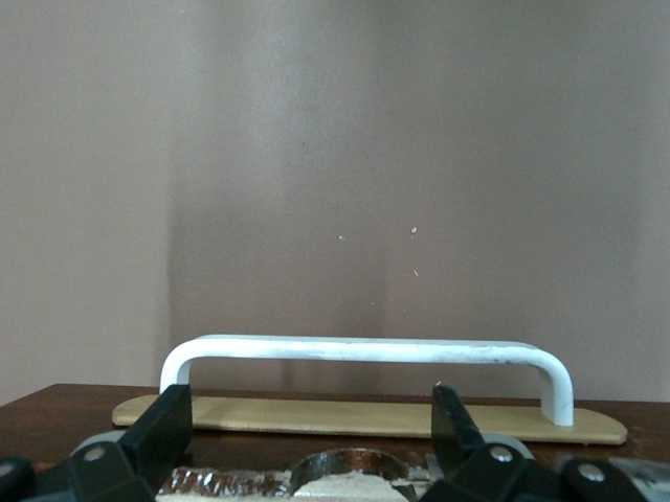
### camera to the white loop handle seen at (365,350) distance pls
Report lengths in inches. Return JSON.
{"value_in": 6.3}

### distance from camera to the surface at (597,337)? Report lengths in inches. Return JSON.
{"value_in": 11.9}

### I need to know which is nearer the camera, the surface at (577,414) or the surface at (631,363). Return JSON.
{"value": "surface at (577,414)"}

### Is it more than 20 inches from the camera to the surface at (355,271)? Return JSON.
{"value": false}

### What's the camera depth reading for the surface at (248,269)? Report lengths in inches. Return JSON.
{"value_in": 12.4}

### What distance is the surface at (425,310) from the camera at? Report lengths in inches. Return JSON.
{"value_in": 12.1}

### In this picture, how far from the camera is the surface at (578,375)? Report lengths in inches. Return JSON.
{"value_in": 12.0}

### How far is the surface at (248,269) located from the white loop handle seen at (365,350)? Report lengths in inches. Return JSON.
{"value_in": 6.9}

